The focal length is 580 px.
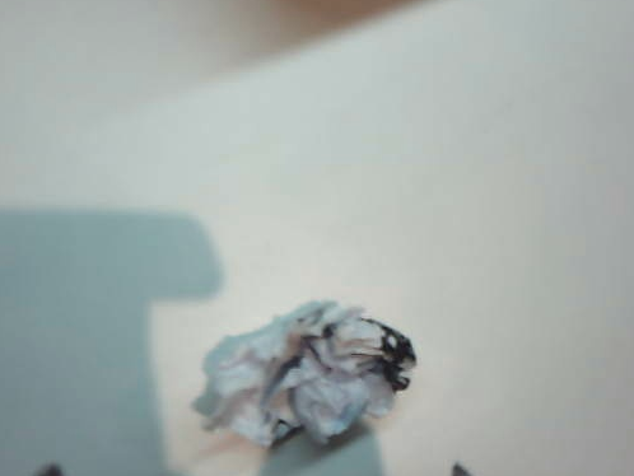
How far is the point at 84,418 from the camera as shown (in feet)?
0.501

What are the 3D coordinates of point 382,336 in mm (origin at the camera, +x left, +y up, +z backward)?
(-17, -25, -147)

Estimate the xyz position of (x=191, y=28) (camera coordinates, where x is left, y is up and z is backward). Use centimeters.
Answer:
(3.8, 6.4, -17.8)

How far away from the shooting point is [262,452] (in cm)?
15.9

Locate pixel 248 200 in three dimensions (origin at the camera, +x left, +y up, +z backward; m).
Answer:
(0.020, 0.011, -0.171)

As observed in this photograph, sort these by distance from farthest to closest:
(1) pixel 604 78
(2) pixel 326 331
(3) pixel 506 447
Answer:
(1) pixel 604 78 > (3) pixel 506 447 > (2) pixel 326 331

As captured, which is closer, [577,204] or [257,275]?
[257,275]

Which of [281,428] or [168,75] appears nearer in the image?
[281,428]

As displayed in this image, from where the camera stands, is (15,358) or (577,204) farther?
(577,204)

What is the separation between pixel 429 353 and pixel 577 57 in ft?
0.372

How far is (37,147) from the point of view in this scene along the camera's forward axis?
6.45 inches

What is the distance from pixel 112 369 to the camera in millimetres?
156

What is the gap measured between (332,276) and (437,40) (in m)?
0.086

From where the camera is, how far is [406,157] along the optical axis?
0.599 feet

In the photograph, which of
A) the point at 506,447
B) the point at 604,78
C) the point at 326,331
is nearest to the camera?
the point at 326,331

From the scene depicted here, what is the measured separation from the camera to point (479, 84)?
192 mm

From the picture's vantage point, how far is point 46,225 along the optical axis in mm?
160

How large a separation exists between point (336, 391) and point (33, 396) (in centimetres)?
8.0

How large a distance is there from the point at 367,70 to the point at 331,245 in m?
0.058

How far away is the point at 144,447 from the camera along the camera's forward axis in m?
0.154

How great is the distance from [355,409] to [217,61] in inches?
4.33

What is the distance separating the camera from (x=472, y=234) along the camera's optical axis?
18.2cm

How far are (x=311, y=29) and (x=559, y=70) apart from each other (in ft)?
0.278
